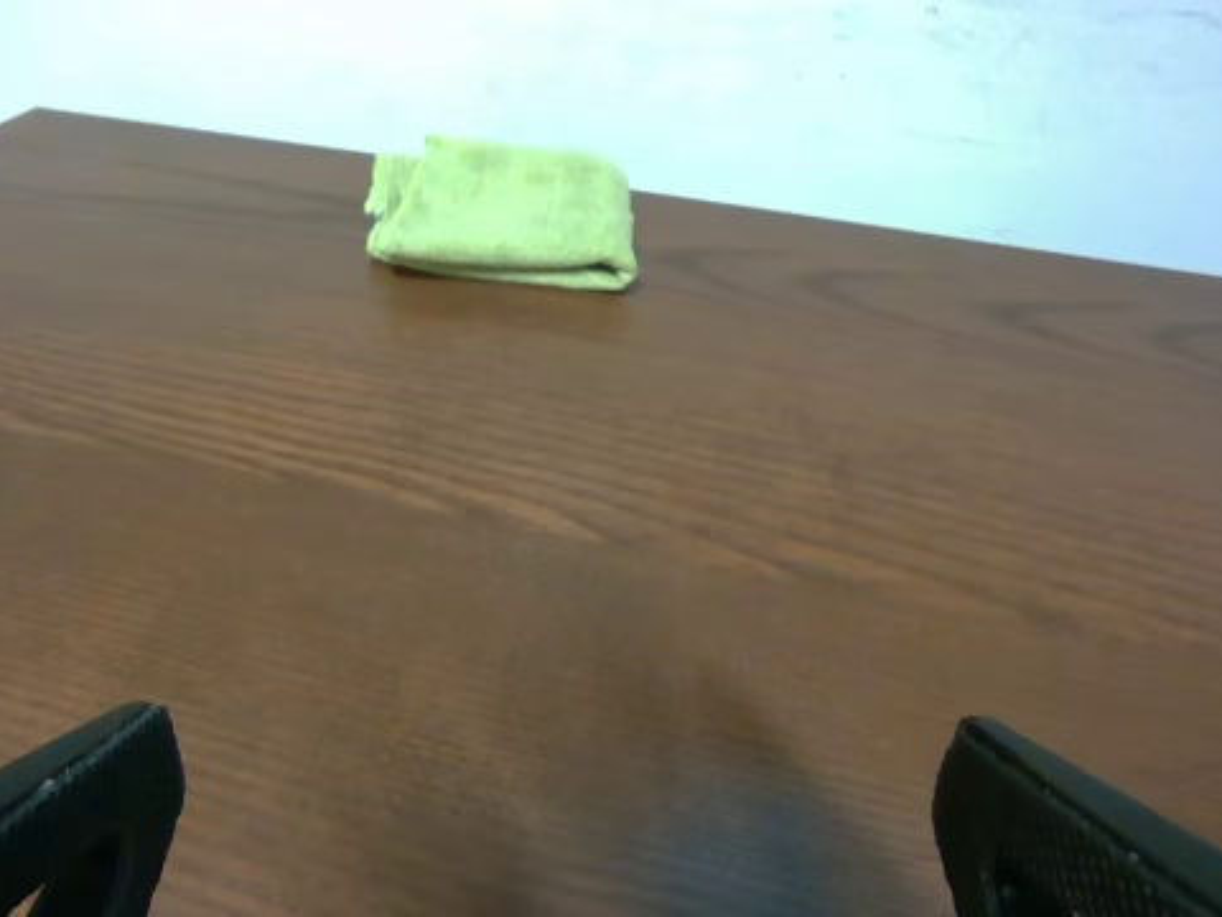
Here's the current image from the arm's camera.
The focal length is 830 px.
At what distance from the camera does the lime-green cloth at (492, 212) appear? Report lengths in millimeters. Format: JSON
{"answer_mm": 470}
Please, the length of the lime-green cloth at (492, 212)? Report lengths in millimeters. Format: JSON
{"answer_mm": 160}
